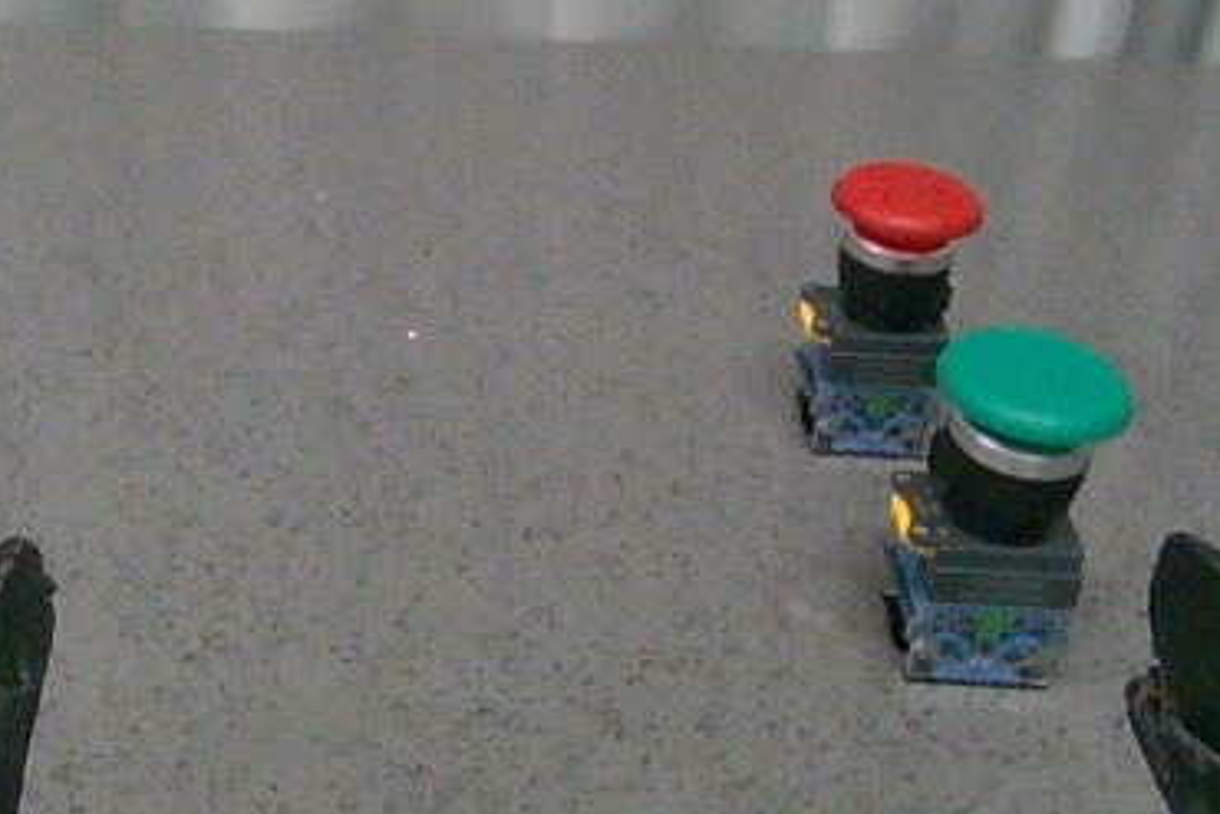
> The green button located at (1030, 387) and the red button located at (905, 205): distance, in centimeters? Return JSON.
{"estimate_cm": 9}
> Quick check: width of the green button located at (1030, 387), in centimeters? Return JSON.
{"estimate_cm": 4}
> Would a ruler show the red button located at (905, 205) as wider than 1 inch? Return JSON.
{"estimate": true}
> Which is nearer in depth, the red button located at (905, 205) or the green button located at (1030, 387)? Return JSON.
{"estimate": "green button"}
